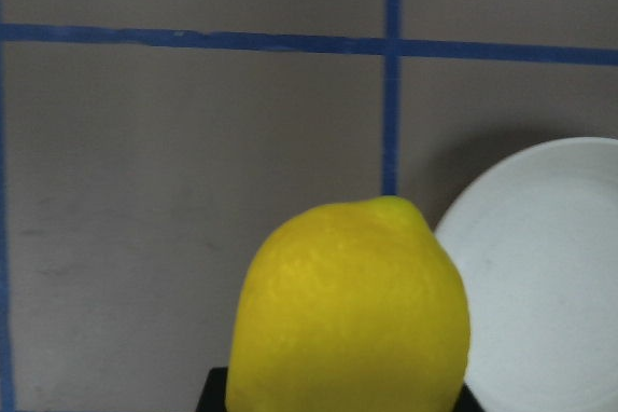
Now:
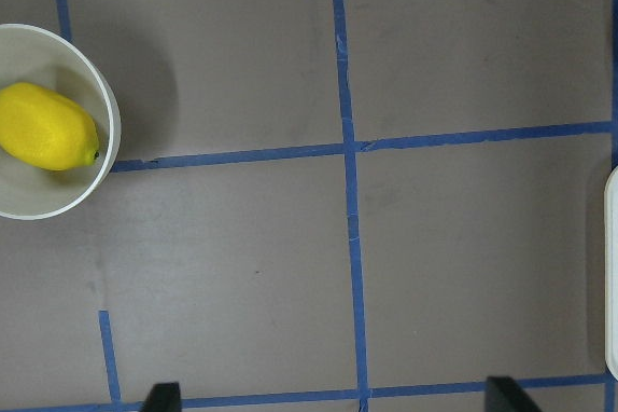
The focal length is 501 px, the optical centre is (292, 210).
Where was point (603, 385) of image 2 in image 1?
out of view
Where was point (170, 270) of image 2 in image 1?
out of view
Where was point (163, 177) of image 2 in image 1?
out of view
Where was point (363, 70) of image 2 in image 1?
[29, 317]
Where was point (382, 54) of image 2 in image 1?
[57, 299]
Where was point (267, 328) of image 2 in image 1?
out of view
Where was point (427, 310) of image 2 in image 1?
out of view
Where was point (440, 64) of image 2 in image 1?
[138, 320]
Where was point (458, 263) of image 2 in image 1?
out of view
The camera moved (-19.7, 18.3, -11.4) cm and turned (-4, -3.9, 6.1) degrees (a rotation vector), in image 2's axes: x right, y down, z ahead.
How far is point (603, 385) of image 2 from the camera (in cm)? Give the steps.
Same point in image 1: out of view, so can't triangulate
Depth by eye: about 48.0 cm
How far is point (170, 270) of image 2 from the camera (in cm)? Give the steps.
Same point in image 1: out of view, so can't triangulate
Depth by eye: about 47.6 cm
